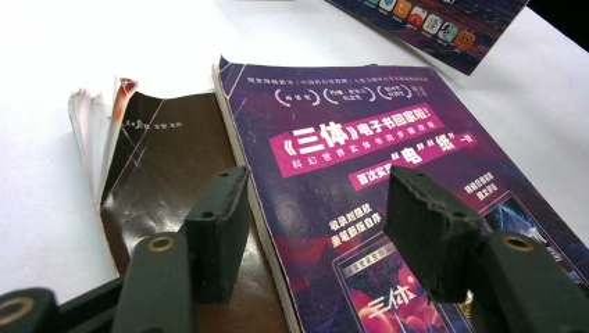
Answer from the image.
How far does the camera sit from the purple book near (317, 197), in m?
0.15 m
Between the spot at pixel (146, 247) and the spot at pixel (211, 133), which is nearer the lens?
the spot at pixel (146, 247)
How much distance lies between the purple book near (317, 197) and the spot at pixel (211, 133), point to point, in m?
0.07 m
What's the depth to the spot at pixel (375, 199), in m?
0.16 m
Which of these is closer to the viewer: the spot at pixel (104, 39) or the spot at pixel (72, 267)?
the spot at pixel (72, 267)
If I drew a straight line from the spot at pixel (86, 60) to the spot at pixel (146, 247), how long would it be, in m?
0.16 m
